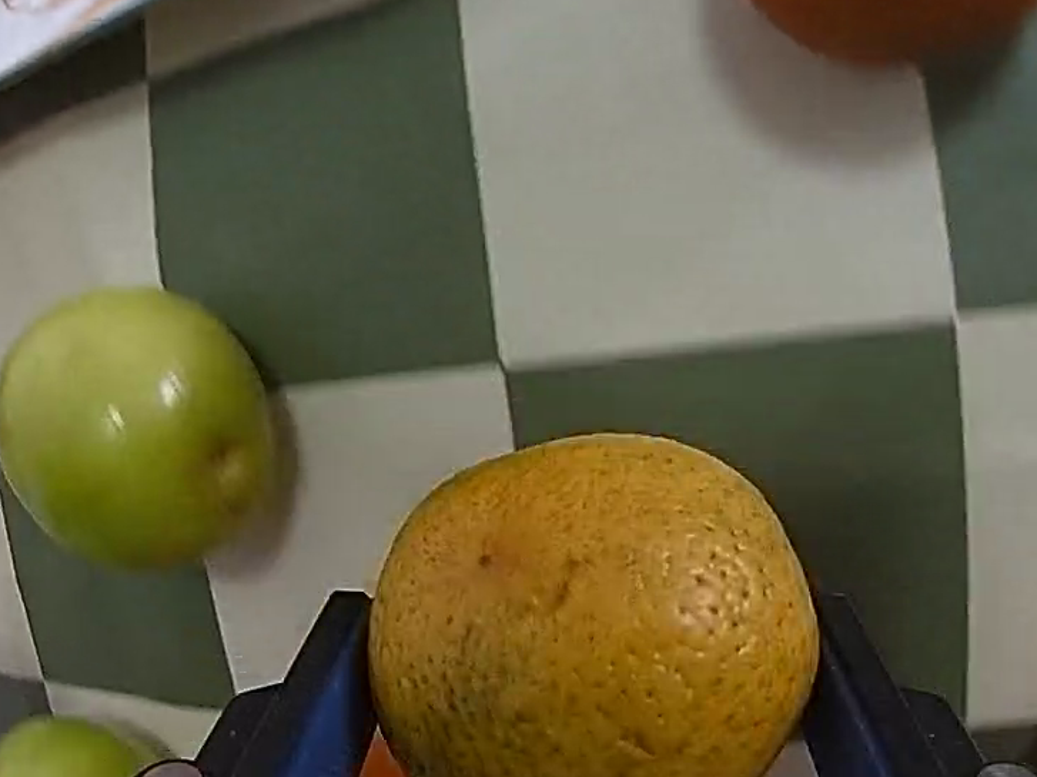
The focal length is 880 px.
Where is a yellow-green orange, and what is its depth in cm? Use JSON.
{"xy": [595, 610], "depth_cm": 8.8}
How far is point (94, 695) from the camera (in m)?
0.21
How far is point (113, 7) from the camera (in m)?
0.15
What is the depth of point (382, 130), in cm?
16.2
